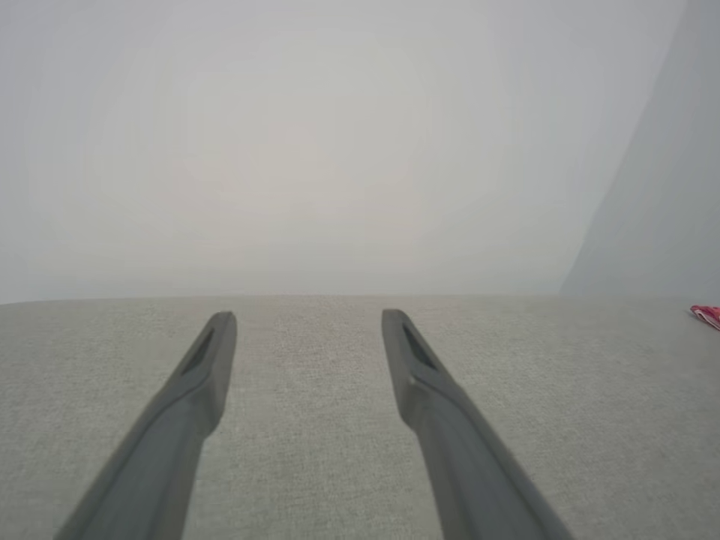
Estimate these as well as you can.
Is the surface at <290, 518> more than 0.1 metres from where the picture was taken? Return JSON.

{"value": true}

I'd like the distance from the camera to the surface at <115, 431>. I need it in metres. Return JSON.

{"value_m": 0.209}

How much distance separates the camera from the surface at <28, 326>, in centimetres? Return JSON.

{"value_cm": 28.8}

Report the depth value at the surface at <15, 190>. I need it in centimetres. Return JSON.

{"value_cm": 41.4}

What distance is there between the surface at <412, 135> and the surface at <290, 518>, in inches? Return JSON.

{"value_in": 19.6}

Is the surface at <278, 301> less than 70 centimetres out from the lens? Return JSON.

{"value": true}

